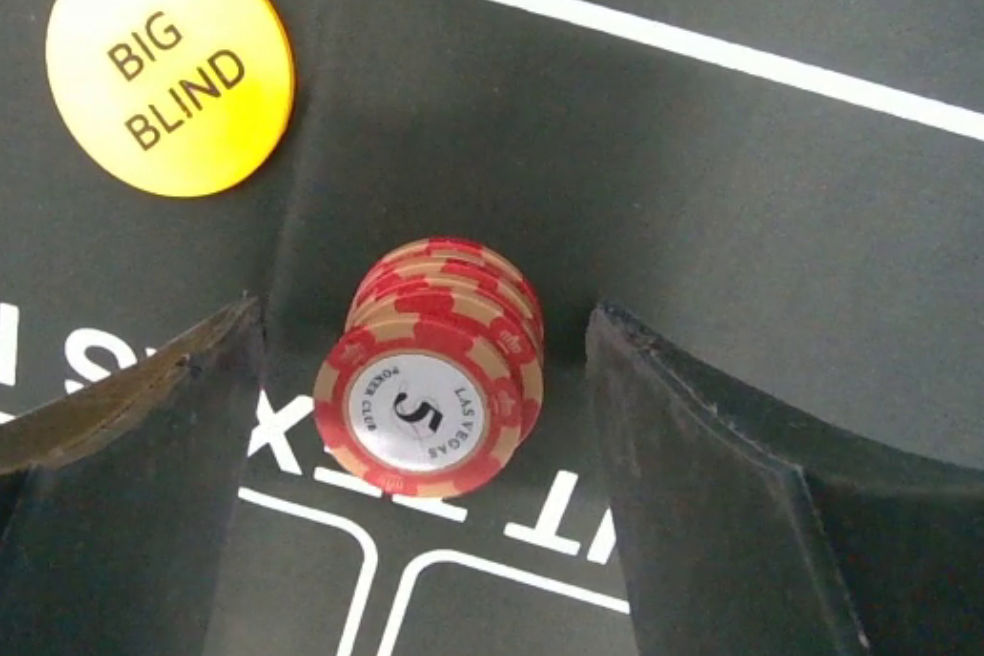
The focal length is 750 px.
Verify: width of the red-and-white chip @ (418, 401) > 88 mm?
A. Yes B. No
B.

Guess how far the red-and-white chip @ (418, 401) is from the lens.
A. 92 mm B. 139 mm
B.

